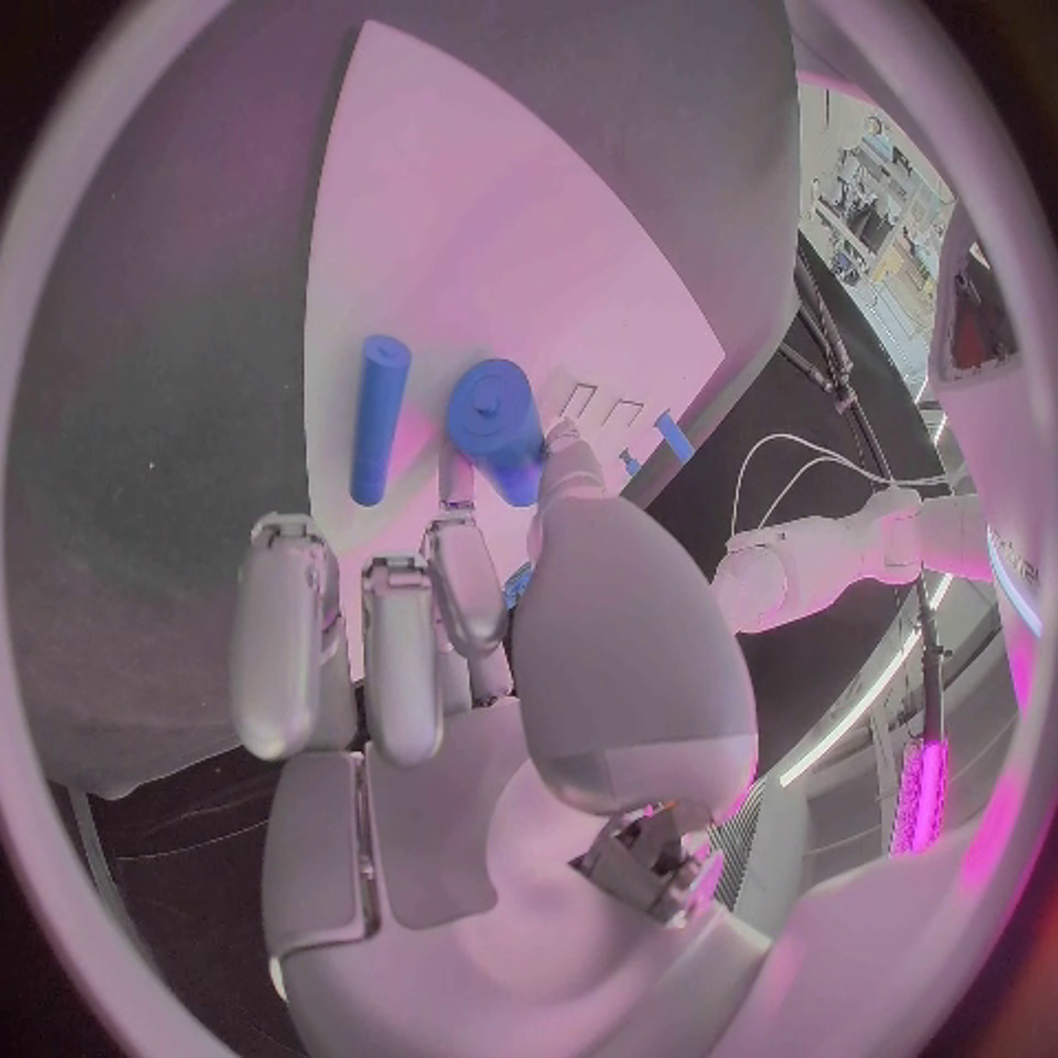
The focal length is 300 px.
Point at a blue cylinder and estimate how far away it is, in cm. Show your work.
Position in the image: (378, 417)
Edges: (369, 506), (389, 338)
Span in the image = sqrt((389 - 369)**2 + (506 - 338)**2) = 169 px
Actual span ~ 4.8 cm
Depth = focal length * actual span / span in the image = 300 * 4.8 / 169 = 8.5 cm
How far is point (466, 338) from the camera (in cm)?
9.4
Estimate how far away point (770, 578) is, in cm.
29.4
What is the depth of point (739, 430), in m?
0.585
